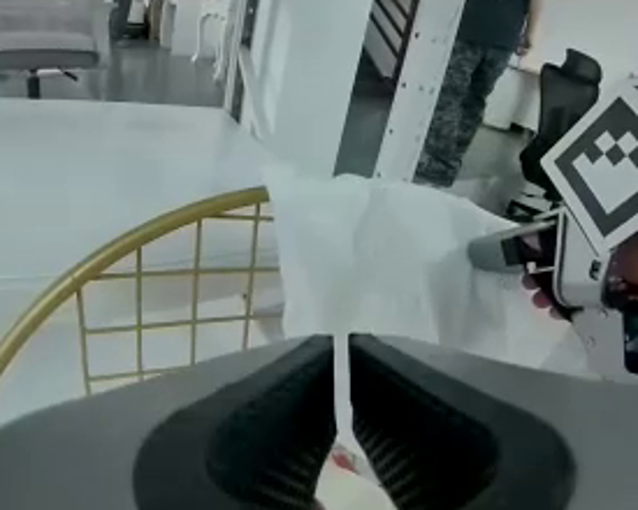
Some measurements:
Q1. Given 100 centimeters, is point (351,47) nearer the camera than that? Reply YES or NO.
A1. YES

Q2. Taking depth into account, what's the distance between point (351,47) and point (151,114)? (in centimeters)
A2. 50.2 centimeters

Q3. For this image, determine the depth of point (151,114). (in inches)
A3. 25.6 inches

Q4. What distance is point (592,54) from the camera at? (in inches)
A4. 109.2 inches

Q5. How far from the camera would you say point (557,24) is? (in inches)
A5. 116.2 inches

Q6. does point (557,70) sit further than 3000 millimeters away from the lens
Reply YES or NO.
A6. NO

